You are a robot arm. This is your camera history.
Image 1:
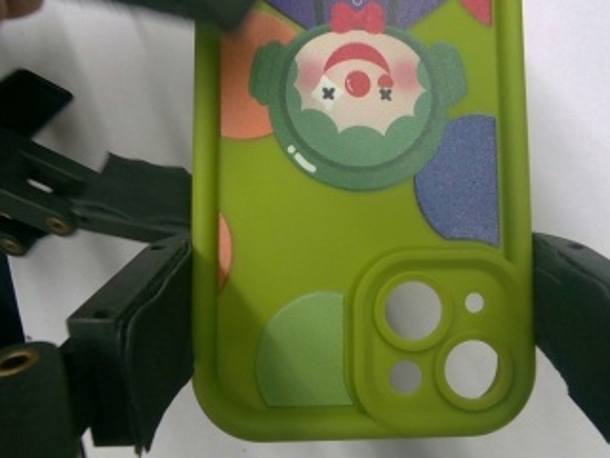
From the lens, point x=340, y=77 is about 82 millimeters away.
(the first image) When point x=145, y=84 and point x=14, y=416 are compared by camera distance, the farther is point x=145, y=84.
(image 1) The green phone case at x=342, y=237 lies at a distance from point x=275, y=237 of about 13 millimeters.
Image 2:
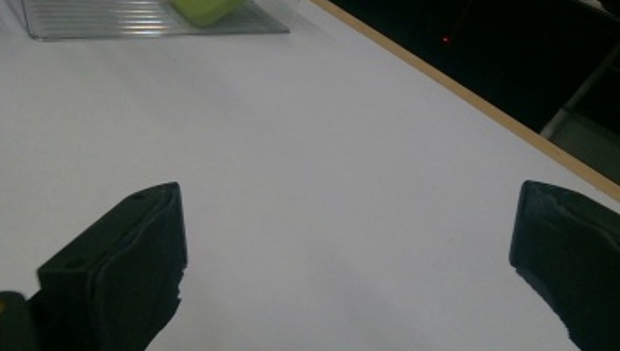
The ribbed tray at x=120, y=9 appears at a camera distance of 351 millimeters.
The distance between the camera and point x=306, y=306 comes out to 183 millimeters.
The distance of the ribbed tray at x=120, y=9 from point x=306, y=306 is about 321 millimeters.
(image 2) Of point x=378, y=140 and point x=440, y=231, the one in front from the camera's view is point x=440, y=231.
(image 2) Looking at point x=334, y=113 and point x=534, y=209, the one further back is point x=334, y=113.
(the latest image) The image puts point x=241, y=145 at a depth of 259 millimeters.
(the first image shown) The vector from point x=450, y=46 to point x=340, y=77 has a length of 23 millimeters.
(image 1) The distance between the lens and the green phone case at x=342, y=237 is 81 millimeters.
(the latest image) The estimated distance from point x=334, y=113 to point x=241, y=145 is 103 millimeters.
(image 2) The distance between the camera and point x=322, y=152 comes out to 281 millimeters.
